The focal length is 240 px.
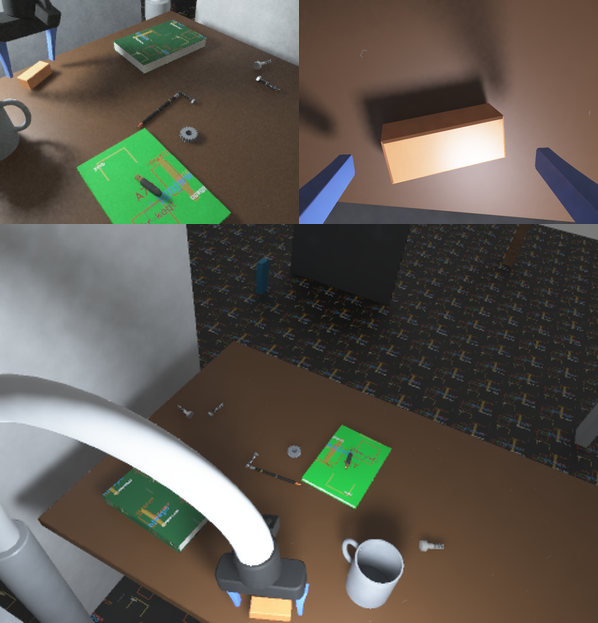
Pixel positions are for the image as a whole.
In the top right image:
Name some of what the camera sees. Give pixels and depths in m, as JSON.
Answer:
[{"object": "block", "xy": [442, 142], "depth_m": 0.139}]

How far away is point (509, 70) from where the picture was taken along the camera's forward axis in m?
0.162

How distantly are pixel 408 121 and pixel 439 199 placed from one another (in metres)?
0.073

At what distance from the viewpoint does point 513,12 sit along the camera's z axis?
15.0 centimetres

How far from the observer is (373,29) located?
0.449 ft

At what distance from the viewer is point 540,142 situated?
188 mm

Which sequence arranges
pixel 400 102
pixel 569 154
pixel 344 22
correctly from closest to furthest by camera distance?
pixel 344 22
pixel 400 102
pixel 569 154

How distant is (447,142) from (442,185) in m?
0.058

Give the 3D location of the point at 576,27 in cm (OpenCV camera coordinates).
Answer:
(8.7, -5.8, 16.2)

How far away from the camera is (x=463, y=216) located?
456 millimetres

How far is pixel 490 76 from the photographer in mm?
161

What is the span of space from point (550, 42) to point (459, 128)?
0.288ft

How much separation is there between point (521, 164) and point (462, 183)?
1.98 inches

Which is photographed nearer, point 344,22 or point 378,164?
point 344,22

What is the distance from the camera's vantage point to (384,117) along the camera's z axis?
0.156 metres

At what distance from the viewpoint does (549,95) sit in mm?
175

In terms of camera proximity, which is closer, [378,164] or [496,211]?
[378,164]

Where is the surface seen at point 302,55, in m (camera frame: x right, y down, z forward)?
(-0.082, -0.032, 0.134)
